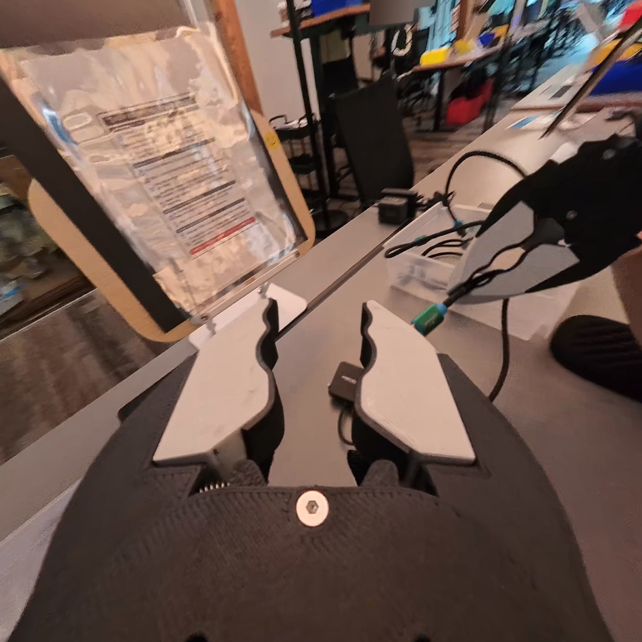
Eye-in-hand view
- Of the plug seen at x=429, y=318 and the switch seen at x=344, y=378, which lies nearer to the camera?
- The plug
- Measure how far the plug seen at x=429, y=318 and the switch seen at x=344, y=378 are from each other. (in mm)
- Approximately 216 millimeters
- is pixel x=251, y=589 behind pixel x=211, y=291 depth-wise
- No
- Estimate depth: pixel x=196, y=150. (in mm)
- Approximately 368 millimeters
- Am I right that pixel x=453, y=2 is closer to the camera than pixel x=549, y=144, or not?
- No
